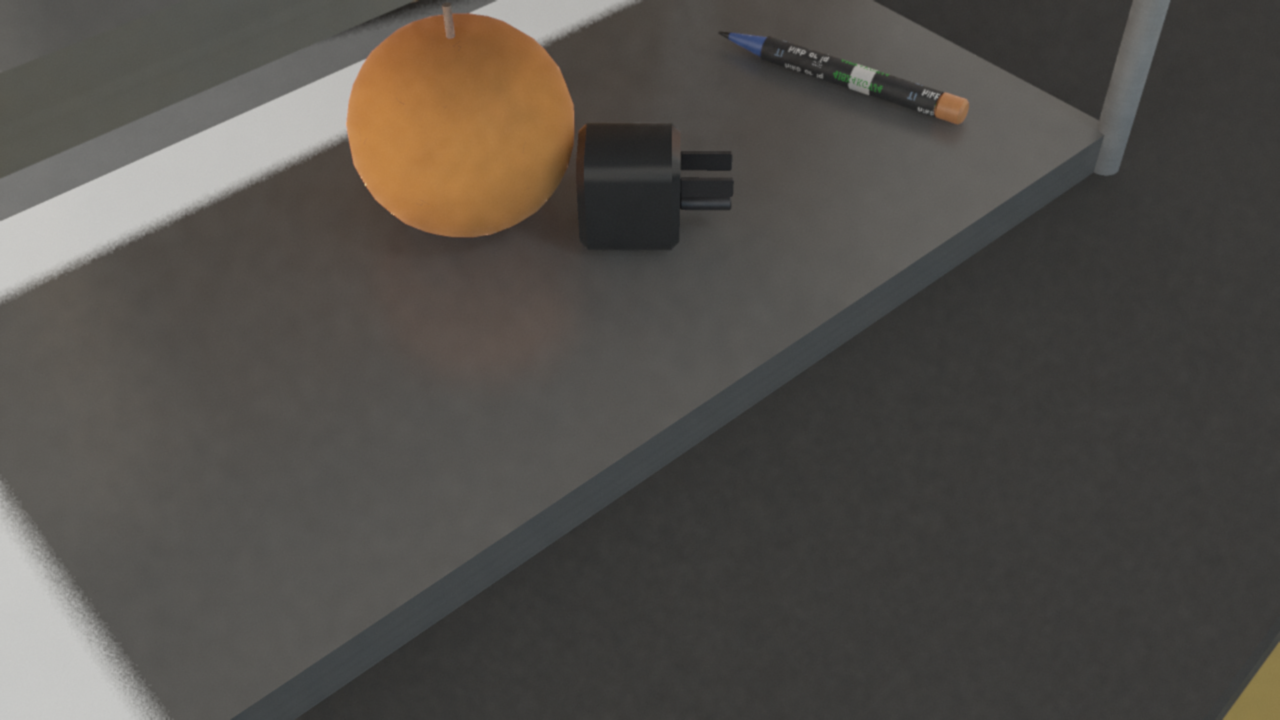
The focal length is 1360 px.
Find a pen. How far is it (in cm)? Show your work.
Position in the image: (855, 76)
Endpoints: (718, 33), (966, 113)
Size in pixels = √((966 − 718)² + (113 − 33)²) = 261 px
Real size ≈ 9.6 cm
Distance = focal length × real size ÷ size in pixels = 1360 × 9.6 ÷ 261 = 50.0 cm
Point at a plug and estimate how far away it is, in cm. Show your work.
Position in the image: (642, 185)
Endpoints: (576, 186), (733, 186)
Size in pixels = 733 − 576 = 157 px
Real size ≈ 4.7 cm
Distance = focal length × real size ÷ size in pixels = 1360 × 4.7 ÷ 157 = 40.7 cm
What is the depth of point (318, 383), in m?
0.38
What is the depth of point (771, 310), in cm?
40.1
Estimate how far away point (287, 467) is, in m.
0.36
